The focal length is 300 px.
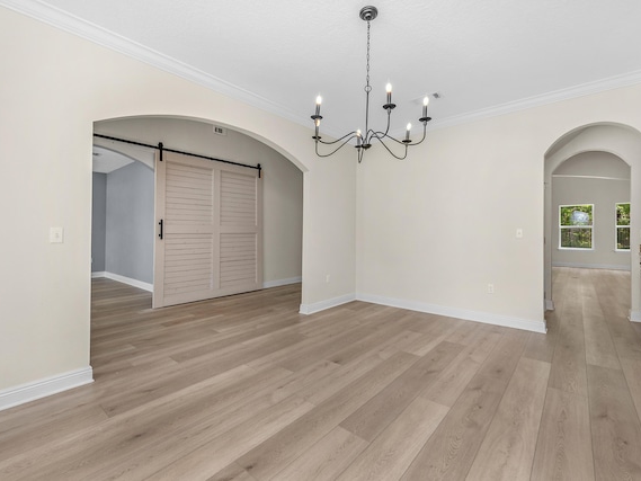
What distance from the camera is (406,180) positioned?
15.3ft

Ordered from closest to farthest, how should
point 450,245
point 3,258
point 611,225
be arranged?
1. point 3,258
2. point 450,245
3. point 611,225

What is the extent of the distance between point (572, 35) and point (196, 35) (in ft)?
10.1

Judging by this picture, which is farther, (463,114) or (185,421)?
(463,114)

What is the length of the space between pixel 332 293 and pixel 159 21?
149 inches

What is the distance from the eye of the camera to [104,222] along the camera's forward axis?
7728mm

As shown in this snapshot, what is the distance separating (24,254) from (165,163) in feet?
9.21

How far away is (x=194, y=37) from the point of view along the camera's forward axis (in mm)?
2588

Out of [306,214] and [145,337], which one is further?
[306,214]

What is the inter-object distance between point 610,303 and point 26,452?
7108 mm

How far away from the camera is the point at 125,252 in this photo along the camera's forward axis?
6.84m

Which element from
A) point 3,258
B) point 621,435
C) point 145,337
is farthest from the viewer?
point 145,337

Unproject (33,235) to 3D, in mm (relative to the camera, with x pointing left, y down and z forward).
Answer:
(2024, -31, 2214)

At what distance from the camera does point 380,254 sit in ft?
16.4

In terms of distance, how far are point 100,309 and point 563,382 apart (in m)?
5.65

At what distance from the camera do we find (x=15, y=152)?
2.13 meters

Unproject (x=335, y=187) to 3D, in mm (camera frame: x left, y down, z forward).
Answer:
(-240, -840, 4827)

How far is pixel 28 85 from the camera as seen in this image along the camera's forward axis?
2178mm

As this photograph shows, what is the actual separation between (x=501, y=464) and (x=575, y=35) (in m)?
3.14

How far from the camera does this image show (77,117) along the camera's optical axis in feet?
7.84

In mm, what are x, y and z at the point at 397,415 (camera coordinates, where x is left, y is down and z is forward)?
(-500, 1135, 1959)

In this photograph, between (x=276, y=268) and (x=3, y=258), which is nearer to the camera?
(x=3, y=258)

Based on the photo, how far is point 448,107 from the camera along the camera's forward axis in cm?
382
